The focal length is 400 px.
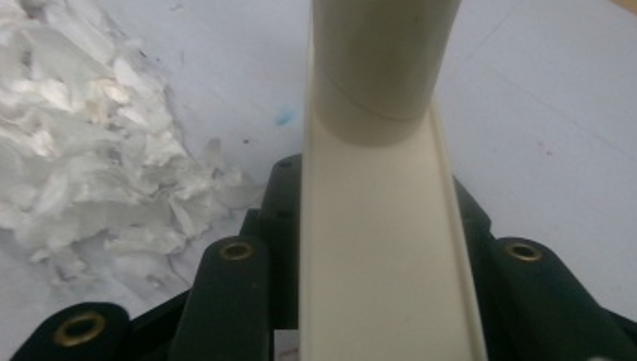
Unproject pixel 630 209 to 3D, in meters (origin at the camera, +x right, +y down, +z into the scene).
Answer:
(0.157, 0.014, 0.198)

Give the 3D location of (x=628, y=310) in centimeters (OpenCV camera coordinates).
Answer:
(13.3, 5.6, 16.9)

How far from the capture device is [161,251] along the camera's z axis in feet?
0.494

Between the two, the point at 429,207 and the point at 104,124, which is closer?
the point at 429,207

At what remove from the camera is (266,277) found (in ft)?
0.219

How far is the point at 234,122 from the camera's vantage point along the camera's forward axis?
0.186m

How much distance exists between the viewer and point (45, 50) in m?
0.186

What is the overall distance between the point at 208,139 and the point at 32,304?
0.088m

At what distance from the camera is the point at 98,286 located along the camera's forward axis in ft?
0.462

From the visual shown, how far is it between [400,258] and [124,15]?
206mm

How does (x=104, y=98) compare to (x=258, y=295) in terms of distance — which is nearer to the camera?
(x=258, y=295)

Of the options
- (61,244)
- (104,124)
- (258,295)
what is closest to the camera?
(258,295)

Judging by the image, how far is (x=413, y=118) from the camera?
3.54 inches

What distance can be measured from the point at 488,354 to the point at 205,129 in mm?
149

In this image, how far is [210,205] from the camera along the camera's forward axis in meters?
0.163

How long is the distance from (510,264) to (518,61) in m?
0.216

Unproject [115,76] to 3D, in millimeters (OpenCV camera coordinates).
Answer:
(-96, -49, 188)

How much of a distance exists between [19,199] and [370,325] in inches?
5.89

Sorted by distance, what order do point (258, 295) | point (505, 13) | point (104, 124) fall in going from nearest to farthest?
point (258, 295), point (104, 124), point (505, 13)

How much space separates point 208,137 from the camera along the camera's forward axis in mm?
180

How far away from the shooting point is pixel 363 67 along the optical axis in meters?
0.079

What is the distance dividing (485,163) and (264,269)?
161 millimetres

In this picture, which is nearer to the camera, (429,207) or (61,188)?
(429,207)
